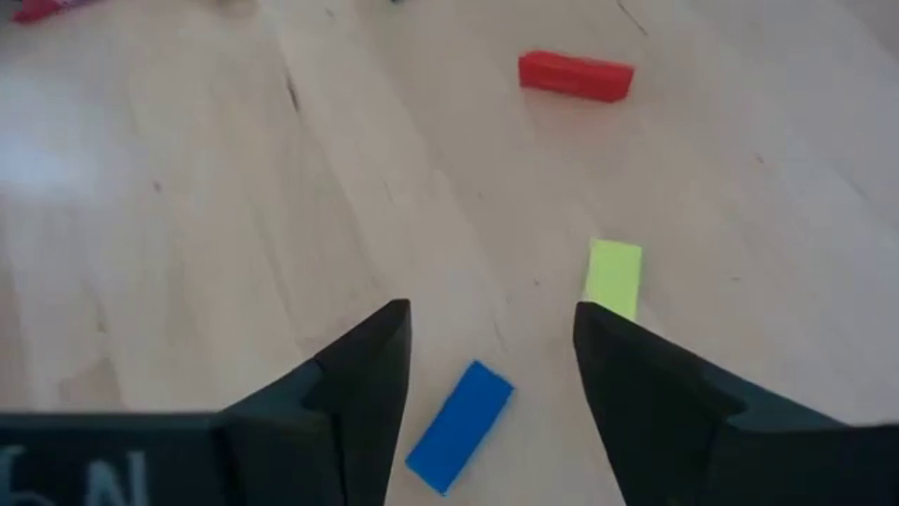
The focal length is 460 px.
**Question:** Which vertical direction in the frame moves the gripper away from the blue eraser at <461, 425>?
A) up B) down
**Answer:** A)

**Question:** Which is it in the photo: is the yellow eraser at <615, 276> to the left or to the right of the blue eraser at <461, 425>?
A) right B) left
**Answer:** A)

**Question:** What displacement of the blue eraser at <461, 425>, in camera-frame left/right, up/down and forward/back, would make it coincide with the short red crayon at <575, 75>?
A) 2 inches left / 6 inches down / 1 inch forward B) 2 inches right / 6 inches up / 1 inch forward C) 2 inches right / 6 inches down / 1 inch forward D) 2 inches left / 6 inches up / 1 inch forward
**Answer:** B)

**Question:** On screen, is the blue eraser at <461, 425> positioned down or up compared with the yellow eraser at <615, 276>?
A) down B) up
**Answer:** A)

